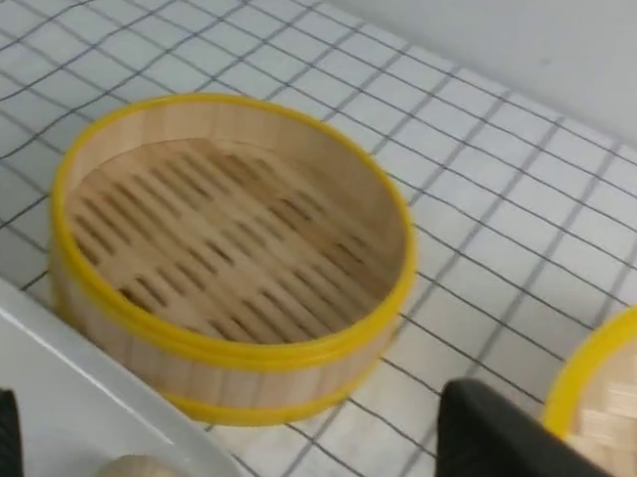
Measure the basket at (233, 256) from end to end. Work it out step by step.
Real size ≈ 23.0 cm
Edges: (81, 135), (376, 359)
Size in pixels = √((376 − 81)² + (359 − 135)²) = 370 px
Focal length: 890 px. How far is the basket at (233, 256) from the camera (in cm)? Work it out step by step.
Distance from the camera = focal length × real size ÷ size in pixels = 890 × 23.0 ÷ 370 = 55.3 cm
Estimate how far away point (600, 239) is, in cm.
66.1
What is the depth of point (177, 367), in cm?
47.6
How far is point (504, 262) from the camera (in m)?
0.630
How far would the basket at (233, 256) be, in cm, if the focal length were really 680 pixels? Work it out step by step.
Distance from the camera = focal length × real size ÷ size in pixels = 680 × 23.0 ÷ 370 = 42.3 cm
